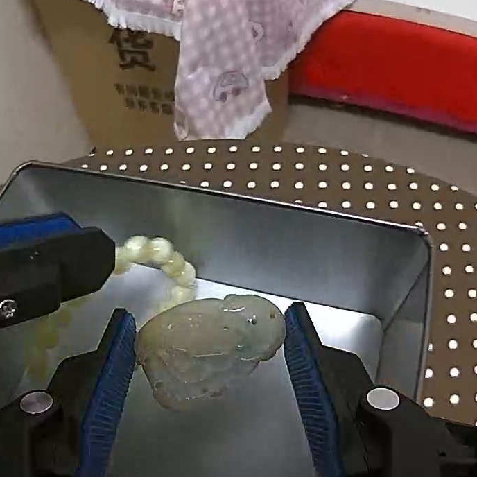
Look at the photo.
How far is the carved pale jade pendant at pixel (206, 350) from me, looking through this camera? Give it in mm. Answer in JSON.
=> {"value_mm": 107}
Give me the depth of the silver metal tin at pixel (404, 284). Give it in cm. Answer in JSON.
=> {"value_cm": 12.7}
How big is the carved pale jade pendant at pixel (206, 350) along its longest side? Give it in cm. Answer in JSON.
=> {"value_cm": 4.1}
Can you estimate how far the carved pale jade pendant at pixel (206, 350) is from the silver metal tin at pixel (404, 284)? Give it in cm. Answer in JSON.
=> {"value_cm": 6.8}
